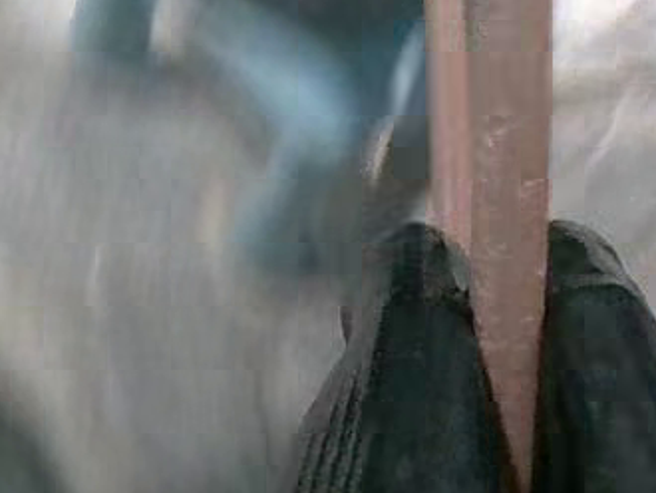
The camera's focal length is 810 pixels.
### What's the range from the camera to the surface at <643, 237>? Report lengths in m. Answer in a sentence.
From the viewpoint of this photo, the surface at <643, 237> is 0.982 meters away.

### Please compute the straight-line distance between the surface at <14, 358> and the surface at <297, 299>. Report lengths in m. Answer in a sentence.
The segment joining the surface at <14, 358> and the surface at <297, 299> has a length of 0.265 meters.

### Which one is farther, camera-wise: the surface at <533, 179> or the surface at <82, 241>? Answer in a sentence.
Out of the surface at <533, 179> and the surface at <82, 241>, the one further from the camera is the surface at <82, 241>.

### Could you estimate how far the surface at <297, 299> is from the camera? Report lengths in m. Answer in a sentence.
The depth of the surface at <297, 299> is 0.852 meters.

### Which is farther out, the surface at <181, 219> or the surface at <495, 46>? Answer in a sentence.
Looking at the surface at <181, 219> and the surface at <495, 46>, the one further back is the surface at <181, 219>.

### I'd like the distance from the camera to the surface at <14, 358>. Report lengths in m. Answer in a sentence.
The range from the camera to the surface at <14, 358> is 0.771 meters.

